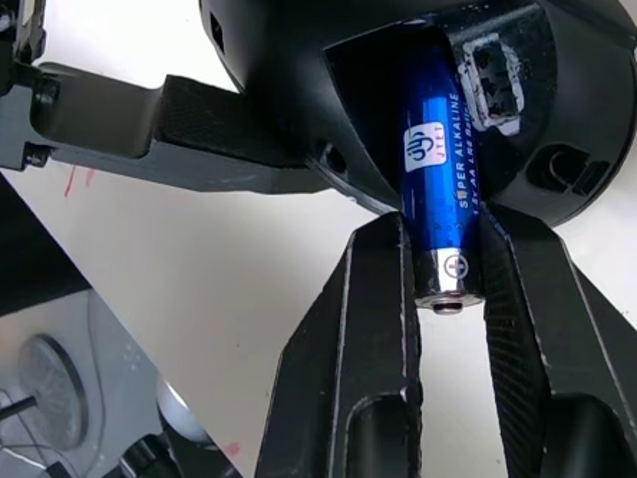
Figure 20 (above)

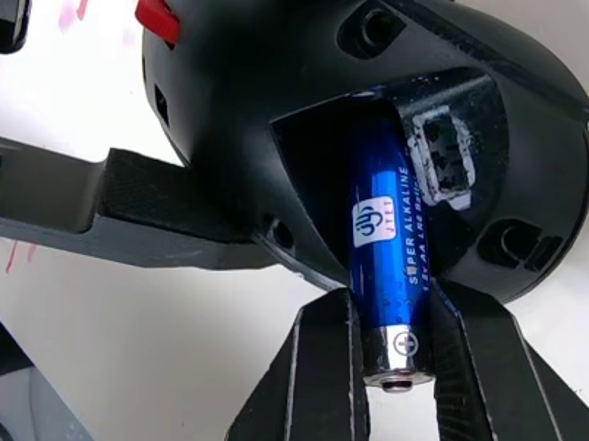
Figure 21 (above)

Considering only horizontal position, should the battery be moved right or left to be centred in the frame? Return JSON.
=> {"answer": "left"}
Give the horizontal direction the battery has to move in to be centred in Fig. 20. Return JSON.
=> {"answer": "left"}
